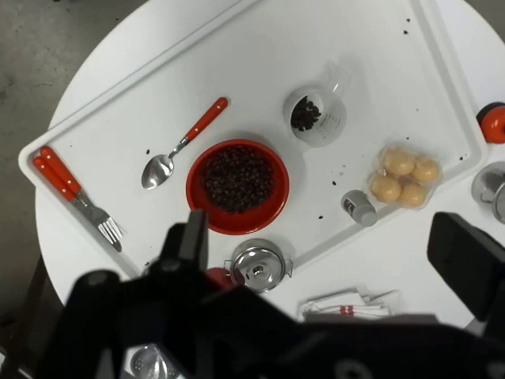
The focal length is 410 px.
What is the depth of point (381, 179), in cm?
68.3
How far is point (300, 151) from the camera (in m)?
0.694
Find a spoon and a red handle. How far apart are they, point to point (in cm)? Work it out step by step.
Spoon: pixel (158, 170), depth ≈ 67.9 cm
Red handle: pixel (219, 105), depth ≈ 64.0 cm
Gap in the image plane ≈ 14.6 cm
Depth gap = 67.9 - 64.0 = 3.9 cm
Total distance = √(gap in the image plane² + depth gap²) = √(14.6² + 3.9²) = 15.1 cm
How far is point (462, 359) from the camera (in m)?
0.085
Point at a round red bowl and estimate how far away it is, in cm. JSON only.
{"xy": [232, 224], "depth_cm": 69.9}
